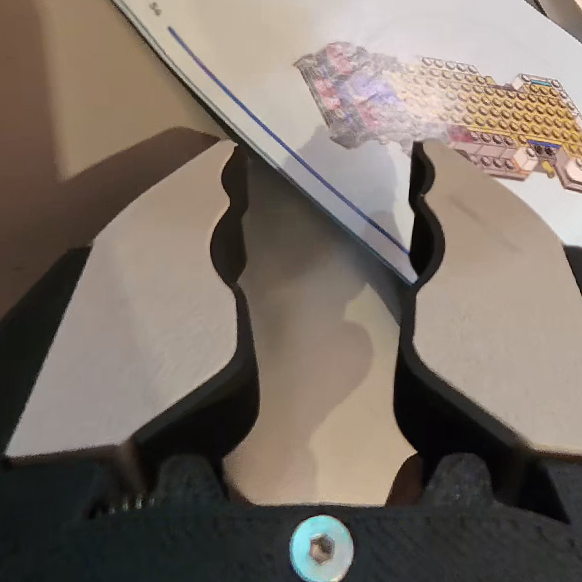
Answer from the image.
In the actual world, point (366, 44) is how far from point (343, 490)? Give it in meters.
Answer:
0.146 m.
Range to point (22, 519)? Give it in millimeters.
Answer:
65 mm.
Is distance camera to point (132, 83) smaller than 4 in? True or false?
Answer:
False.
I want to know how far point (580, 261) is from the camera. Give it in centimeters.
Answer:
8.7 cm.
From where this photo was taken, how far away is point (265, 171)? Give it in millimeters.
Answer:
166 mm.
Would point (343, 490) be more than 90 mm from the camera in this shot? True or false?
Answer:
True.
